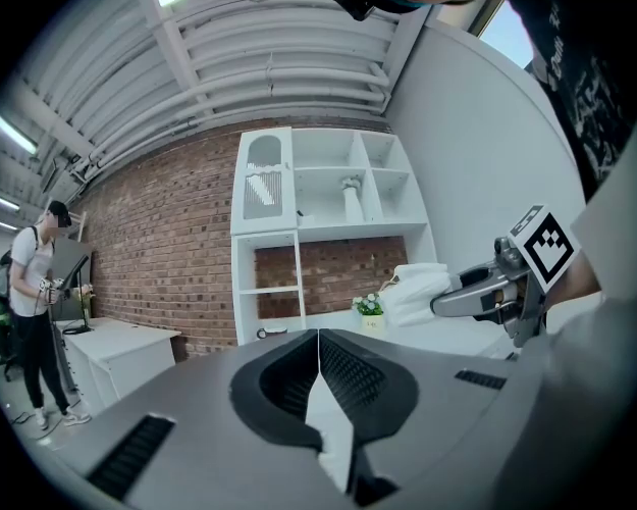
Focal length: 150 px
Operator: Who's farther from the camera here, the spot at column 353, row 113 or the spot at column 358, row 328?
a) the spot at column 353, row 113
b) the spot at column 358, row 328
Robot: a)
Operator: How much depth separates the spot at column 293, row 358 from the spot at column 303, row 250?
a) 22.1 centimeters
b) 87.6 centimeters
c) 34.9 centimeters
d) 55.3 centimeters
Robot: b)
Operator: Where along the depth axis is the spot at column 212, row 139, counting from the camera?
a) 104.1 centimeters
b) 157.4 centimeters
Robot: a)
Operator: How far is the spot at column 353, row 113 located from the spot at column 303, row 250?
a) 91.7 centimeters
b) 144.6 centimeters
Robot: b)
Operator: Work out how far the spot at column 226, row 170 is from the camera's viewpoint.
a) 99.7 centimeters
b) 39.3 centimeters
c) 24.6 centimeters
d) 62.6 centimeters
Robot: a)
Operator: Report the point-to-point distance between the spot at column 226, row 170 and the spot at column 212, row 139.
a) 28.1 centimeters
b) 48.7 centimeters
Robot: b)
Operator: What is the distance between the spot at column 293, row 358 and the spot at column 358, row 328, measured point to point?
a) 77.6 centimeters
b) 152.3 centimeters
Robot: a)
